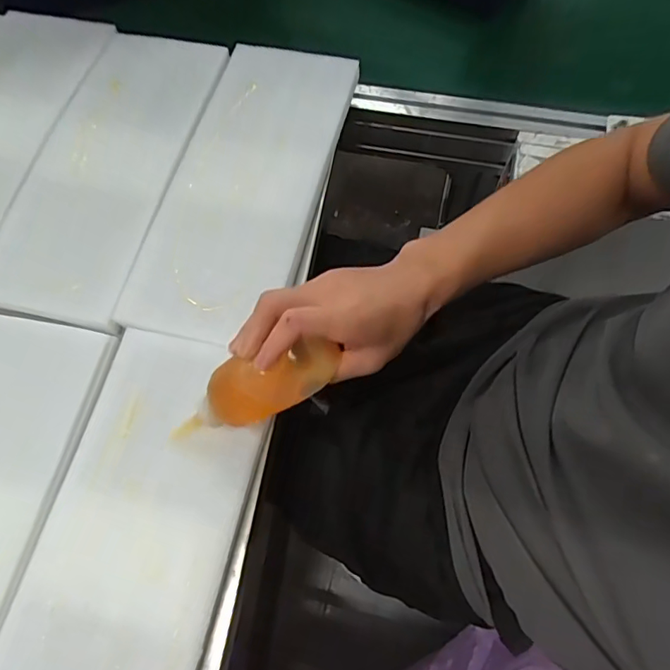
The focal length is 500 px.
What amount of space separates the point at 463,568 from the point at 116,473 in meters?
0.32

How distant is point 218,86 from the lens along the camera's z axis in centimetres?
58.2

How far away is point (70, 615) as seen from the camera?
39.4 centimetres

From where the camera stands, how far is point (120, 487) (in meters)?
0.44

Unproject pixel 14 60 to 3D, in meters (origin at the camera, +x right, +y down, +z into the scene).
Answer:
(-0.417, -0.357, 0.642)

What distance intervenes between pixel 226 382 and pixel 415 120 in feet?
1.44

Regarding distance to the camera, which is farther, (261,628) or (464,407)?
(261,628)

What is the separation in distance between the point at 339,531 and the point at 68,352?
0.32 meters

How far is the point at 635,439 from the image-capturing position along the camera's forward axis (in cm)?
28.2

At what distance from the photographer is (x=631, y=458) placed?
0.28 m

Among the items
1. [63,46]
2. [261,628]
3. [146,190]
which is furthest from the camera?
[261,628]

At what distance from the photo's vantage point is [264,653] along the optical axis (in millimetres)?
932

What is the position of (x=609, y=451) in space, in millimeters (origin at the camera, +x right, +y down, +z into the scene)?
(159, 67, 298)

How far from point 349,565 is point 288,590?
601mm

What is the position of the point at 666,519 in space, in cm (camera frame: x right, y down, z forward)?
(15.9, 8.9, 24.8)

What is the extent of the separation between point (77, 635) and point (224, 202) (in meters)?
0.42

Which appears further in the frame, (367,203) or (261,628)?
(367,203)

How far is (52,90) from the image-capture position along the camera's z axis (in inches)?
26.06

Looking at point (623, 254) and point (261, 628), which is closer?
point (623, 254)

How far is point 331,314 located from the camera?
1.148 feet

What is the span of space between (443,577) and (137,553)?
0.27 m

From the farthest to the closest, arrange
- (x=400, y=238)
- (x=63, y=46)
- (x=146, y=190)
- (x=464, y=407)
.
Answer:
(x=400, y=238) > (x=63, y=46) > (x=146, y=190) > (x=464, y=407)

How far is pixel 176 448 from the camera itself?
1.484ft
